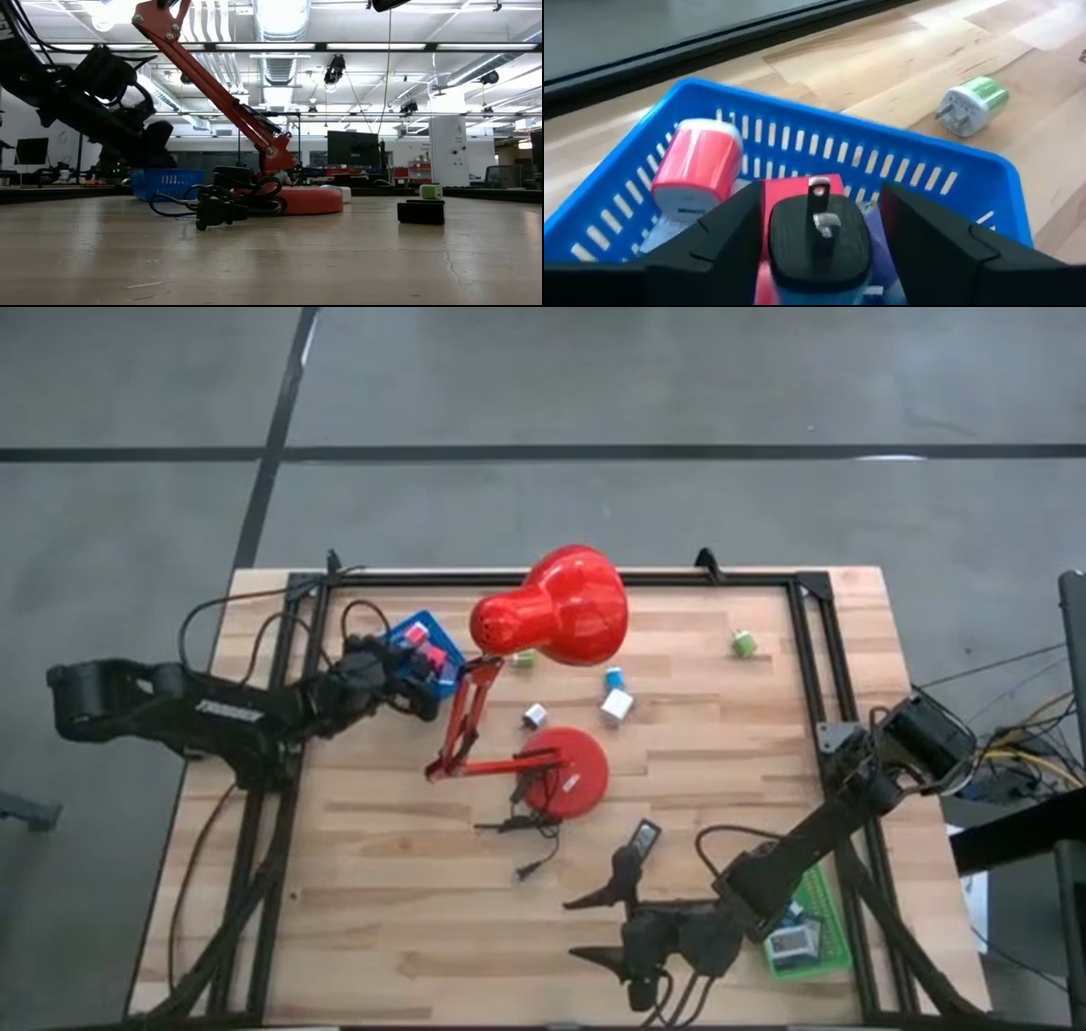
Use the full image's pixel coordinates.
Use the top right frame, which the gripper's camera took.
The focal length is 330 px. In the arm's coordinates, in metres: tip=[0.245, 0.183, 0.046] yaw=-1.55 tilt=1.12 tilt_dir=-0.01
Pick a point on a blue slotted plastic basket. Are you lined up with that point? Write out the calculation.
Blue slotted plastic basket: at (944, 156)
Where the gripper would land if lowered straight down: (809, 270)
Error right in the picture ≈ 0.054 m
Error up in the picture ≈ 0.028 m
Picture right, in the arm's axes = (cos(yaw), sin(yaw)) = (cos(-1.55), sin(-1.55)) = (0.021, -1.000)
Picture up, in the arm's axes = (-sin(yaw), cos(yaw)) = (1.000, 0.021)
Move = error right × picture right + error up × picture up = 0.054 × (0.021, -1.000) + 0.028 × (1.000, 0.021) = (0.029, -0.053) m
New position = tip + move = (0.245, 0.183) + (0.029, -0.053) = (0.274, 0.130) m
Distance to move = √(0.029² + (-0.053)²) = 0.060 m
Lined up (within 0.02 m)? 0.060 ≥ 0.02, so no
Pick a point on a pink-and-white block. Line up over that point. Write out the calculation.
Pink-and-white block: at (694, 169)
Where the gripper would land if lowered straight down: (809, 270)
Error right in the picture ≈ -0.049 m
Error up in the picture ≈ 0.014 m
Picture right, in the arm's axes = (cos(yaw), sin(yaw)) = (cos(-1.55), sin(-1.55)) = (0.021, -1.000)
Picture up, in the arm's axes = (-sin(yaw), cos(yaw)) = (1.000, 0.021)
Move = error right × picture right + error up × picture up = -0.049 × (0.021, -1.000) + 0.014 × (1.000, 0.021) = (0.013, 0.049) m
New position = tip + move = (0.245, 0.183) + (0.013, 0.049) = (0.258, 0.232) m
Distance to move = √(0.013² + 0.049²) = 0.051 m
Lined up already (within 0.02 m)? 0.051 ≥ 0.02, so no
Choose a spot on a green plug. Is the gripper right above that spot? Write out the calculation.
Green plug: at (971, 103)
Where the gripper would land if lowered straight down: (809, 270)
Error right in the picture ≈ 0.104 m
Error up in the picture ≈ 0.097 m
Picture right, in the arm's axes = (cos(yaw), sin(yaw)) = (cos(-1.55), sin(-1.55)) = (0.021, -1.000)
Picture up, in the arm's axes = (-sin(yaw), cos(yaw)) = (1.000, 0.021)
Move = error right × picture right + error up × picture up = 0.104 × (0.021, -1.000) + 0.097 × (1.000, 0.021) = (0.099, -0.102) m
New position = tip + move = (0.245, 0.183) + (0.099, -0.102) = (0.344, 0.081) m
Distance to move = √(0.099² + (-0.102)²) = 0.142 m
Lined up (within 0.02 m)? 0.142 ≥ 0.02, so no
